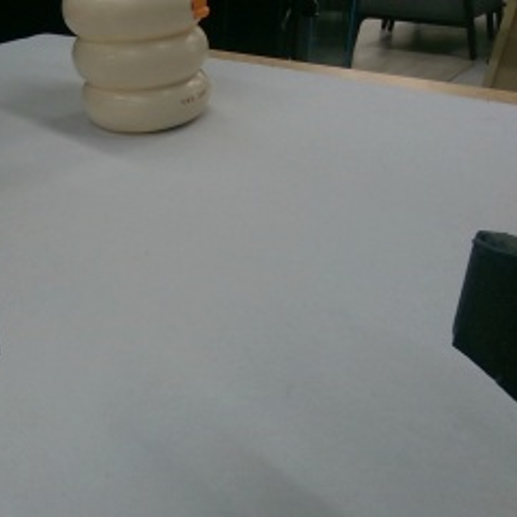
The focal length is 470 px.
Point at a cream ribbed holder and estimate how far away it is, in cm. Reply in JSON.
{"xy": [138, 52], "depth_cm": 32.0}
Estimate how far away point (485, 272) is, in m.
0.084
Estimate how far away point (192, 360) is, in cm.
17.5
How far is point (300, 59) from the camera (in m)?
1.637
